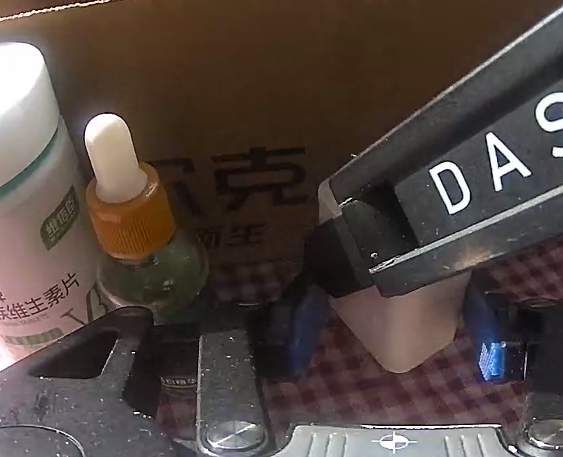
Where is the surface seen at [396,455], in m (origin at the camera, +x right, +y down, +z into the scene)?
(0.013, 0.029, 0.063)

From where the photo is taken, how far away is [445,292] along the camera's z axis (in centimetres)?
11.5

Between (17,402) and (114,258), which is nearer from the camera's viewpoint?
(17,402)

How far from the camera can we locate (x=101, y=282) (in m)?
0.136

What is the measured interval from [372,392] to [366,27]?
0.106 metres

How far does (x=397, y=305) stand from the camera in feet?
0.380

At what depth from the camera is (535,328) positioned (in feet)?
0.314

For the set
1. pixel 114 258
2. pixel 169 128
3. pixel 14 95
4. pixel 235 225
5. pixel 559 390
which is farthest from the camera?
pixel 235 225

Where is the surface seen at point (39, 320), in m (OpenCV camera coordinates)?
(-0.066, 0.026, 0.137)

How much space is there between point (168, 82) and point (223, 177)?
1.44 inches

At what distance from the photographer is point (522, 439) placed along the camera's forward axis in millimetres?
63

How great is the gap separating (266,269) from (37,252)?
0.289 feet

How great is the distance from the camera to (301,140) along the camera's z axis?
0.159 metres

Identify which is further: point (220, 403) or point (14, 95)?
point (14, 95)

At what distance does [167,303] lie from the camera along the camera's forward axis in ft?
0.438

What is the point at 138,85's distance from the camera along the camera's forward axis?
0.461 feet

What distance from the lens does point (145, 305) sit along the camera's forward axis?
0.435 ft

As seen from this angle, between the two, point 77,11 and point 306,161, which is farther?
point 306,161

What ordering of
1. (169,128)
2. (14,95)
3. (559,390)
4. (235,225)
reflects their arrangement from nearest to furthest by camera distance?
1. (559,390)
2. (14,95)
3. (169,128)
4. (235,225)

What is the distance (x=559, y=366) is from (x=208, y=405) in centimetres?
5.4

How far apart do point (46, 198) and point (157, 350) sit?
49 mm

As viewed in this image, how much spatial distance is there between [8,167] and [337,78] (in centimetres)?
8.9

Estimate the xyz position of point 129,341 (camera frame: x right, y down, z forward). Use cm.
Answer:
(-2.8, 2.0, 9.4)
